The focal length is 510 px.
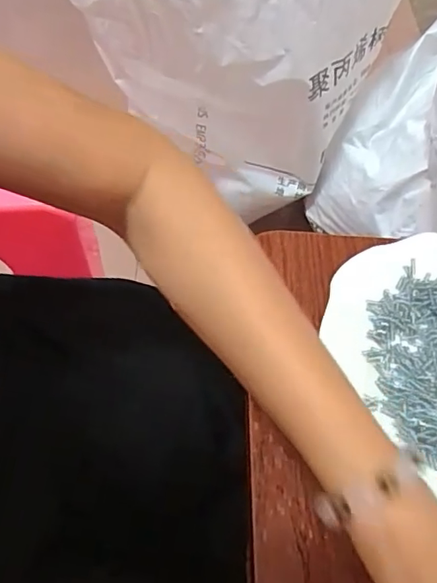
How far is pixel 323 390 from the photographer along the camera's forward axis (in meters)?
0.244

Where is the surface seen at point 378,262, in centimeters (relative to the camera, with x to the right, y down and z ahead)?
(10.8, -2.3, 36.2)

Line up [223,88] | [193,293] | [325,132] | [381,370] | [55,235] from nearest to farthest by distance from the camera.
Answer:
[193,293] → [381,370] → [55,235] → [223,88] → [325,132]

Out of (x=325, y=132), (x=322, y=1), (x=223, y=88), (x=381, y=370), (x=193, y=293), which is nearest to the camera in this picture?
(x=193, y=293)

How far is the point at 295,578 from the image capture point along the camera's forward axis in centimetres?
29.9

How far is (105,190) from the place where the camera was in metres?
0.263

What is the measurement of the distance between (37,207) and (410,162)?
0.510m

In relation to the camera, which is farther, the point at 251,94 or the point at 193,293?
the point at 251,94

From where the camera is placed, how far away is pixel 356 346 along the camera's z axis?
13.60 inches

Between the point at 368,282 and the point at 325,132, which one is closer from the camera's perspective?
the point at 368,282

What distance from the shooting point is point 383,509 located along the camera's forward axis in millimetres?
222

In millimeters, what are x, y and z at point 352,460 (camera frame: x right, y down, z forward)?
(55, 68, 229)

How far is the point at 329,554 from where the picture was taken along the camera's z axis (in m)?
0.306

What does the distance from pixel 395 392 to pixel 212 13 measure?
40.9 centimetres

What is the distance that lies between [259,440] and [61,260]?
0.853ft

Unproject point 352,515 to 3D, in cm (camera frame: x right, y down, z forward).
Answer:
(5.3, 8.8, 22.6)

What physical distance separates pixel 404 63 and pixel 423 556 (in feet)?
2.248

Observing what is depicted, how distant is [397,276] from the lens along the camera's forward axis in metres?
0.366

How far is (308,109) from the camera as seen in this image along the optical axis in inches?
25.50

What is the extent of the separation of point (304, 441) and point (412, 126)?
0.612 meters

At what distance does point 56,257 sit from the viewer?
0.472 m

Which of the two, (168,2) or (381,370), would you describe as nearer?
(381,370)

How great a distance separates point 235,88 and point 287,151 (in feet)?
0.527
